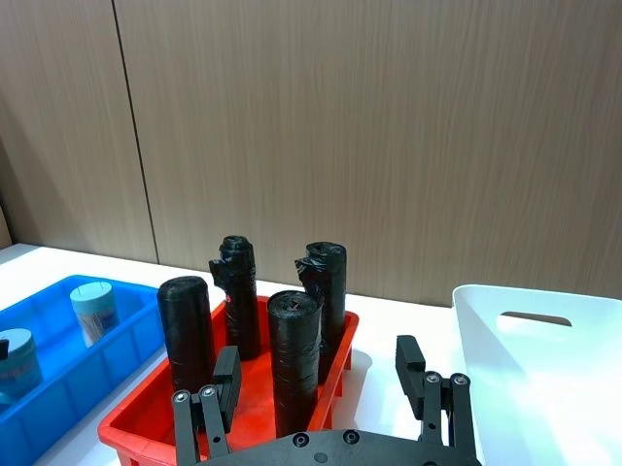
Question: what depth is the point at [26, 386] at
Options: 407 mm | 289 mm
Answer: 407 mm

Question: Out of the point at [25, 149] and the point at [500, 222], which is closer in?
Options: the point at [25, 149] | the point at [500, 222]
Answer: the point at [500, 222]

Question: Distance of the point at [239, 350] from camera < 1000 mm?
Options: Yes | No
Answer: Yes

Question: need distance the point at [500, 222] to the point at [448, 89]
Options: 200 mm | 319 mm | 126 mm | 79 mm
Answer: 200 mm

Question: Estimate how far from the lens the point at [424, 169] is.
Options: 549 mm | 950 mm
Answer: 549 mm

